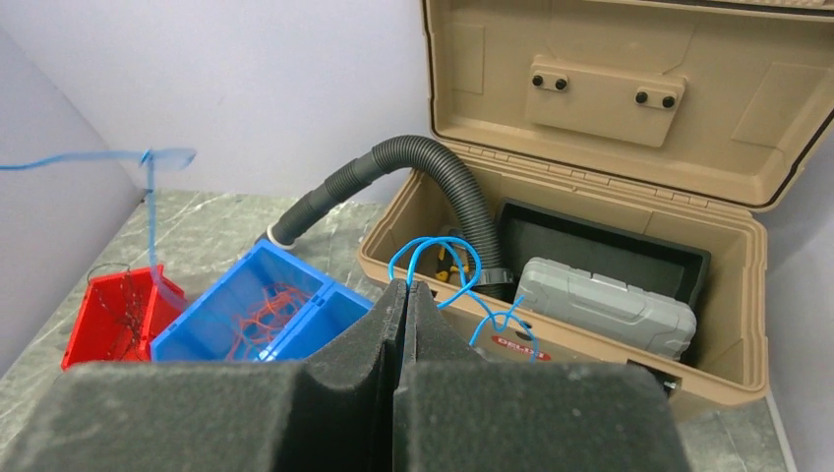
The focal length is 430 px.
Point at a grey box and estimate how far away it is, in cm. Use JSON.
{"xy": [610, 305], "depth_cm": 49.1}
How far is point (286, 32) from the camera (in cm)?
60.3
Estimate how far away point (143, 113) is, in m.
0.772
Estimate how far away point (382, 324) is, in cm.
9.9
